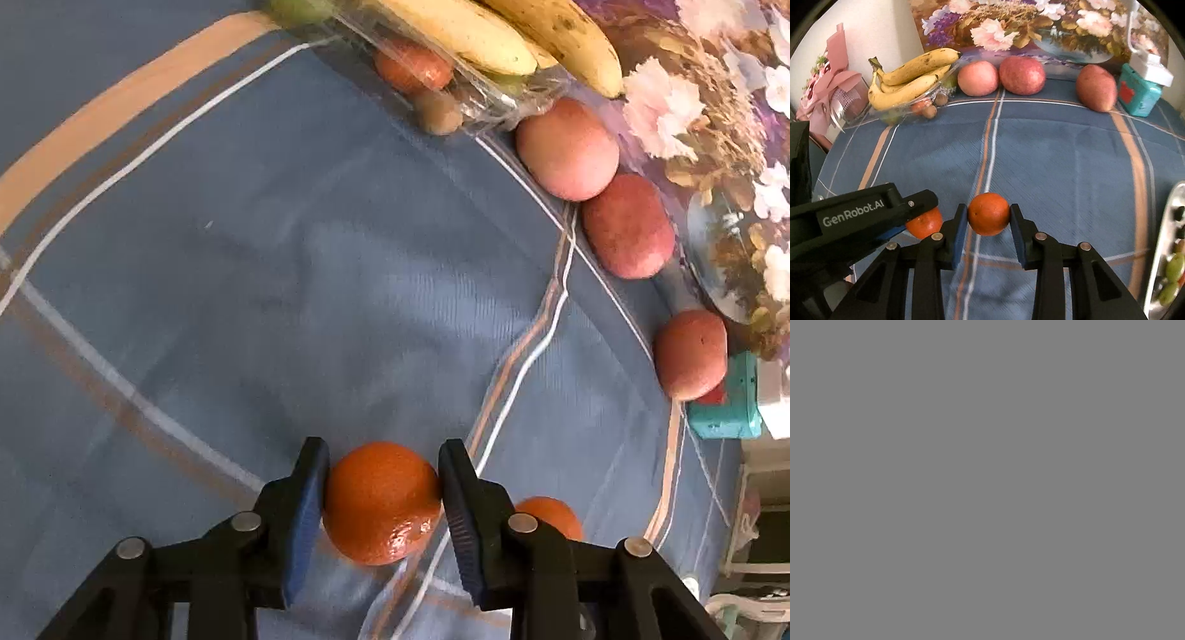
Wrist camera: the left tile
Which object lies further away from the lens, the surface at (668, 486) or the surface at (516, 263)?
The surface at (668, 486)
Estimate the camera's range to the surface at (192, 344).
118 mm
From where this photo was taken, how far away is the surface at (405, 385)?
156 mm
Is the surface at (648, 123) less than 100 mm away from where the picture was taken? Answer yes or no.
No
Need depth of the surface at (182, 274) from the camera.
121 mm
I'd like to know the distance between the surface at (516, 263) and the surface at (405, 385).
97 mm
